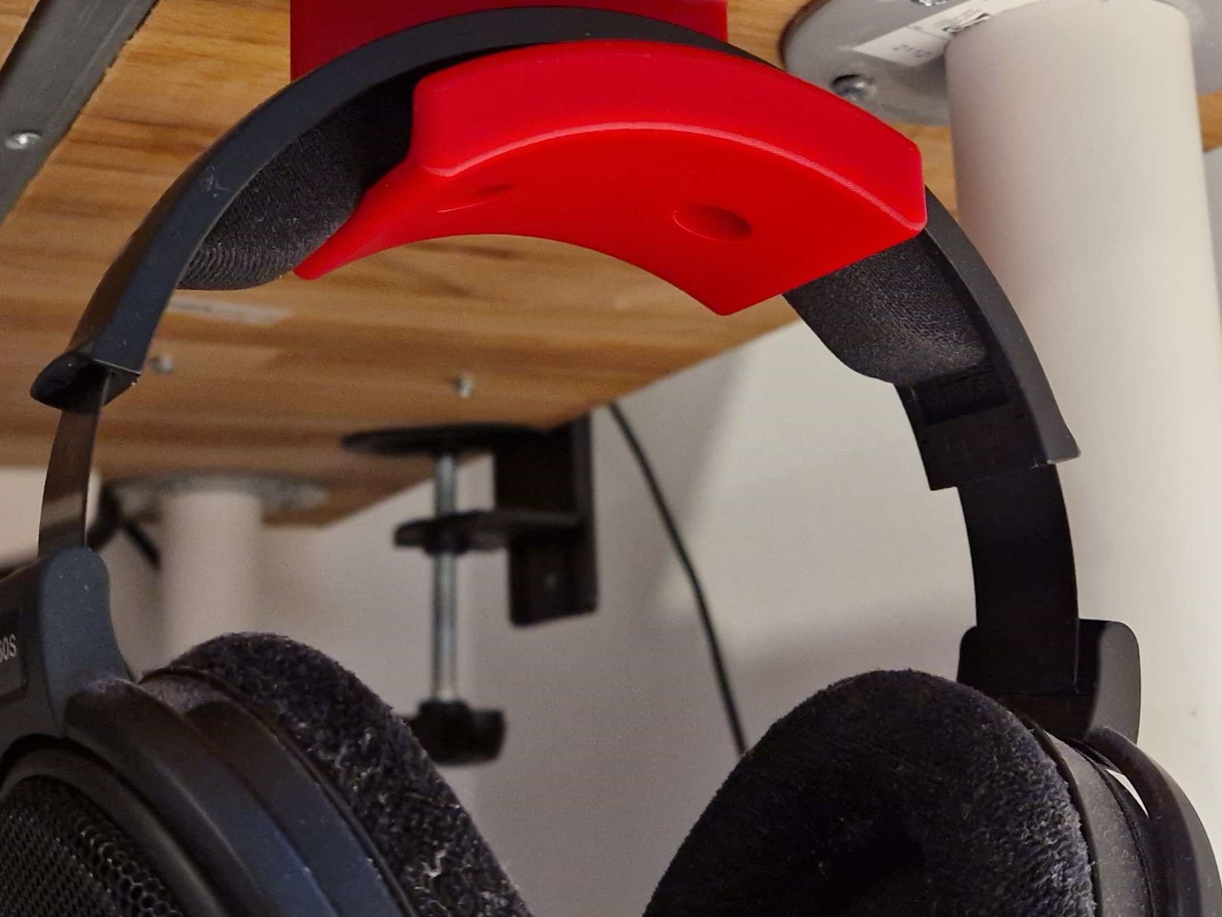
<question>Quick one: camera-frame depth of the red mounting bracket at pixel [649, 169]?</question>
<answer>447 millimetres.</answer>
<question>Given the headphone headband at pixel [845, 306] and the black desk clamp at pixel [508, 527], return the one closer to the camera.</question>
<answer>The headphone headband.</answer>
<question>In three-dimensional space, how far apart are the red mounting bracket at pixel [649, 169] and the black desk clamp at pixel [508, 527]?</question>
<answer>536 millimetres.</answer>
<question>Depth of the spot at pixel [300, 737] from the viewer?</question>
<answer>394 millimetres.</answer>
